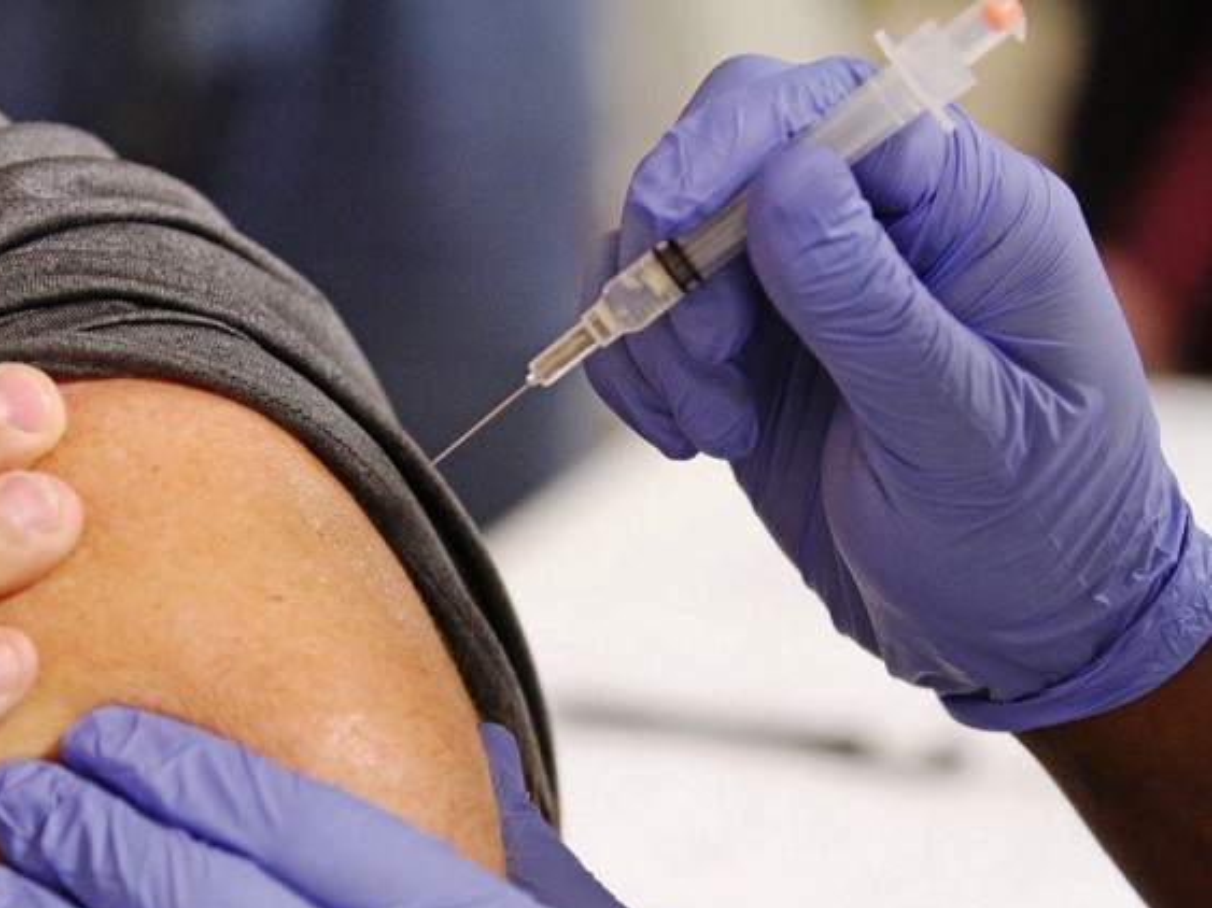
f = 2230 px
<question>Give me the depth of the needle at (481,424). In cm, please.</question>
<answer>roughly 44.7 centimetres</answer>
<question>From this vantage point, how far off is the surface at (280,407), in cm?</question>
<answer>roughly 41.1 centimetres</answer>
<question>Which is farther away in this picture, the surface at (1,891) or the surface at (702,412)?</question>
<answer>the surface at (702,412)</answer>
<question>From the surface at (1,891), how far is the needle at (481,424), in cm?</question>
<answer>roughly 13.9 centimetres</answer>
